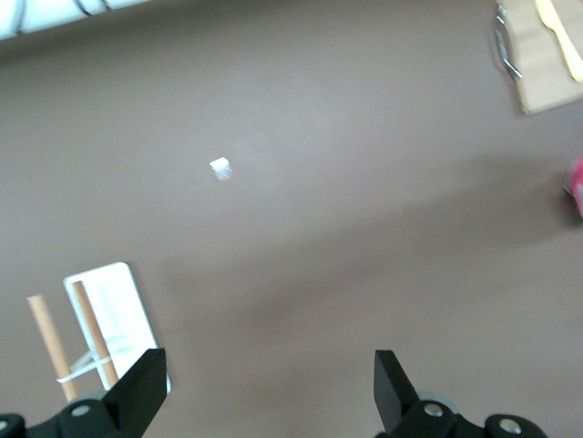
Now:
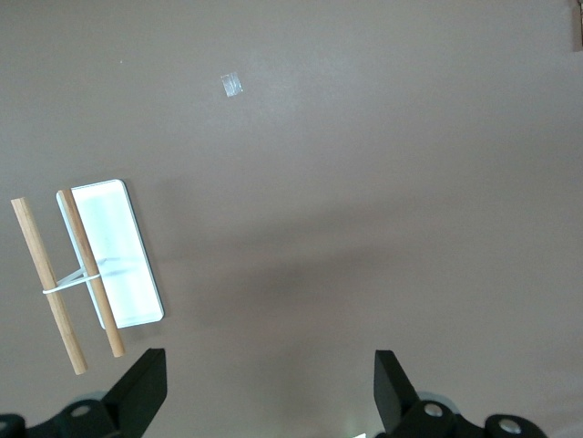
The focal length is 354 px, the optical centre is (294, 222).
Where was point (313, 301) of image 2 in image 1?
[313, 359]
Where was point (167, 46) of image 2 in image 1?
[162, 141]
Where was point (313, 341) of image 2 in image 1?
[316, 398]
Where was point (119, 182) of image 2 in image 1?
[124, 263]
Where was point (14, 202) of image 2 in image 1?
[31, 299]
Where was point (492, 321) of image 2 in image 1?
[482, 362]
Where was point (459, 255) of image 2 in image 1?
[443, 303]
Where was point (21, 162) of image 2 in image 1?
[32, 254]
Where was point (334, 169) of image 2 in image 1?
[320, 235]
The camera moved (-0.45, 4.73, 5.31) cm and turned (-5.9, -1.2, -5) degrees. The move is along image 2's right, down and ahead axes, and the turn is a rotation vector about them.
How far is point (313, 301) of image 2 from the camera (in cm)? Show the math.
Same point in image 1: (313, 359)
Lens distortion: small
With the camera's turn undone = (313, 359) rotated by (5.9, 1.2, 5) degrees = (310, 320)
Disparity in y = 320 − 301 = 19 px
Pixels from centre = 320 − 222 = 98 px
Depth = (focal length × move down − pixels from centre × move ahead) / disparity = (354 × 4.73 − 98 × 5.31) / 19 = (1674.42 − 520.38) / 19 = 1154.04 / 19 = 60.7 cm
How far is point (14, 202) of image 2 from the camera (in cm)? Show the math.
Same point in image 1: (31, 299)
Lens distortion: small
With the camera's turn undone = (31, 299) rotated by (5.9, 1.2, 5) degrees = (42, 239)
Disparity in y = 239 − 202 = 37 px
Pixels from centre = 239 − 222 = 17 px
Depth = (focal length × move down − pixels from centre × move ahead) / disparity = (354 × 4.73 − 17 × 5.31) / 37 = (1674.42 − 90.27) / 37 = 1584.15 / 37 = 42.8 cm
